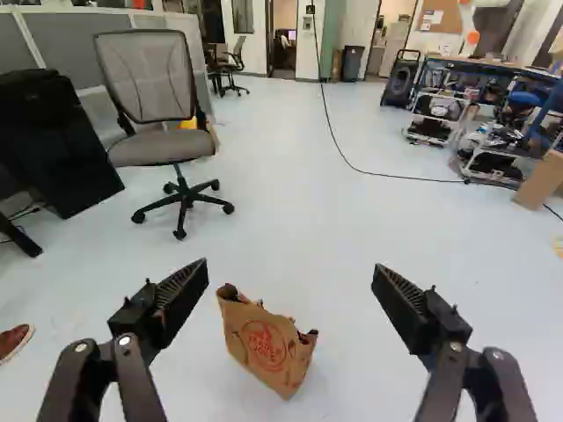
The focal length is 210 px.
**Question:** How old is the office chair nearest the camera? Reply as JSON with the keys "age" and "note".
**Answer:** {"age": null, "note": "The chair's age can't be told from the photo."}

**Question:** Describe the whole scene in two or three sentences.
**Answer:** The photo shows a room with a pale floor, seen from between two black gripper fingers, with a torn-looking brown paper item lying on the floor between them. An office chair on wheels stands to the left, near a large black object and grey partitions. On the right are cluttered carts and a blue-framed table, and a dark cable runs across the floor.

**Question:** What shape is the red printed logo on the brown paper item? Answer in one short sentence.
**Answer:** The red logo is round.

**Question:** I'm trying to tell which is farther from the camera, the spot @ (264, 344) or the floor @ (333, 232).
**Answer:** floor

